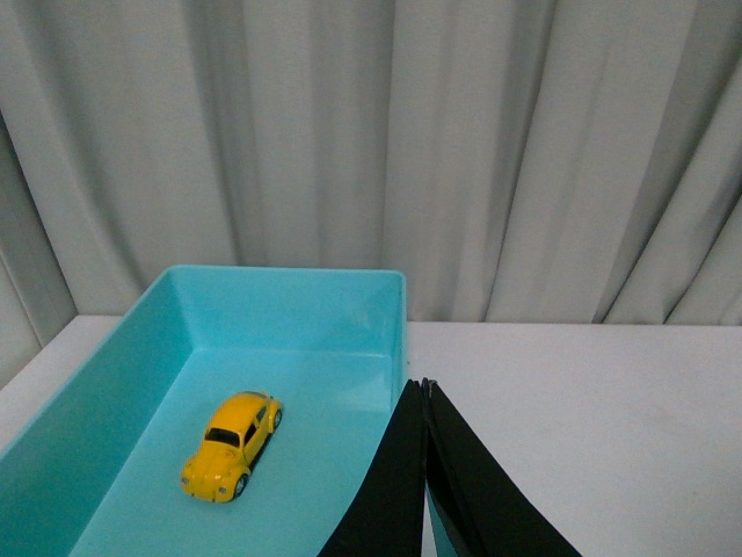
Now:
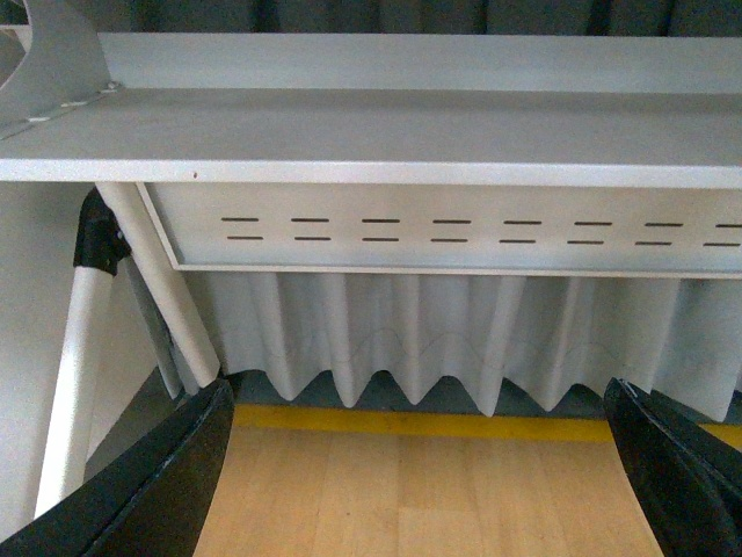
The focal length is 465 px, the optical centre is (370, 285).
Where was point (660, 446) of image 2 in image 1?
on the gripper
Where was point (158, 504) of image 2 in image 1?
on the gripper
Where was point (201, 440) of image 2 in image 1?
on the gripper
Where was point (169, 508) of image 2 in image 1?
on the gripper
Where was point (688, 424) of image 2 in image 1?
on the gripper
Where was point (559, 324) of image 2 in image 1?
hidden
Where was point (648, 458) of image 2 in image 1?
on the gripper
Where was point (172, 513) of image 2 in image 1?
on the gripper
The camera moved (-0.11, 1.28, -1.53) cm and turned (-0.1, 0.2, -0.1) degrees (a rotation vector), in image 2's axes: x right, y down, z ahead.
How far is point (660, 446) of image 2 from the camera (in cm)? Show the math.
Same point in image 1: it moves with the camera, so can't triangulate
Depth by eye ≈ 8.1 cm
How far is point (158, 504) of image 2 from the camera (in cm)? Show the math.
Same point in image 1: it moves with the camera, so can't triangulate
Depth by eye ≈ 7.2 cm
